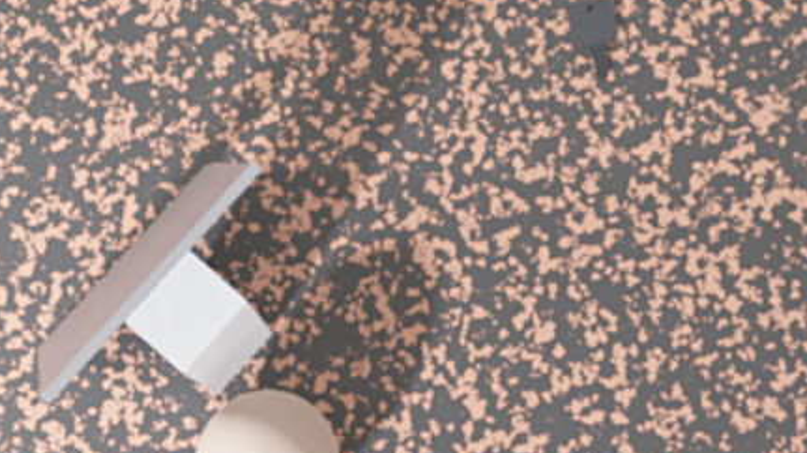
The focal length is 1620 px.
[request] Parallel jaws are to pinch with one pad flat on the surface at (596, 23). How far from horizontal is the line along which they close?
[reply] 90 deg
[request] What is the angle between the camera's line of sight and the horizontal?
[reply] 79 deg
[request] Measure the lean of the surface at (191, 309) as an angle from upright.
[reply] 90 deg
